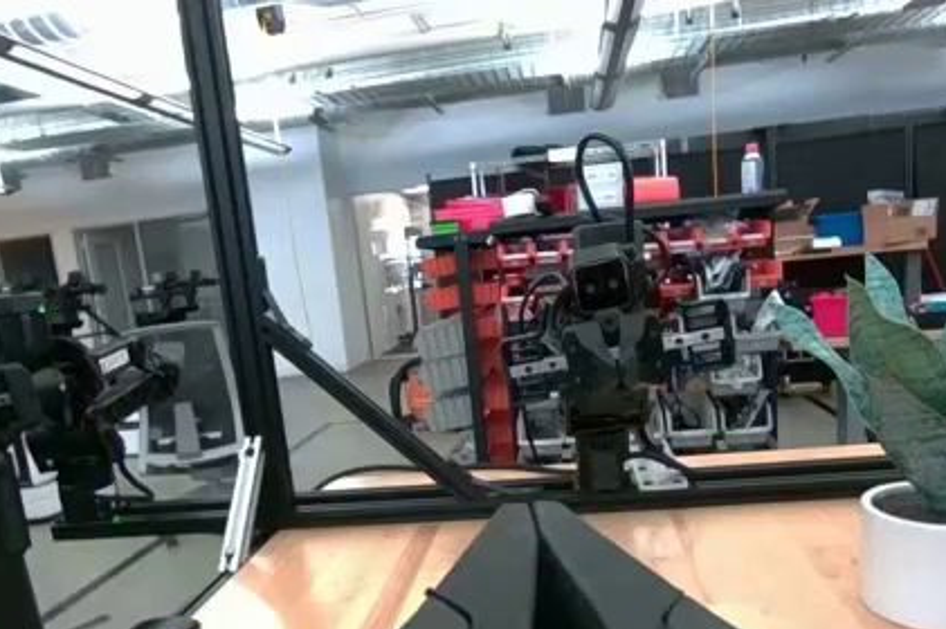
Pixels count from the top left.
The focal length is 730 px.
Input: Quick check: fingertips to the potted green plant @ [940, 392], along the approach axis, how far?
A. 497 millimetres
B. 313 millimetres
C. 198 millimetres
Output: B
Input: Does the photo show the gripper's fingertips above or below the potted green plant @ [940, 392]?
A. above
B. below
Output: B
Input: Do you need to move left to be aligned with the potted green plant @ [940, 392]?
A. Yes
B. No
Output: B
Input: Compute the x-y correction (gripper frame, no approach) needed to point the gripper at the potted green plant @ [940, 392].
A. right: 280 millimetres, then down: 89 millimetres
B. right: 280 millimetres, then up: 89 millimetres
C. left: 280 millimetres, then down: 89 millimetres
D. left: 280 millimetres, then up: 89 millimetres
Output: A
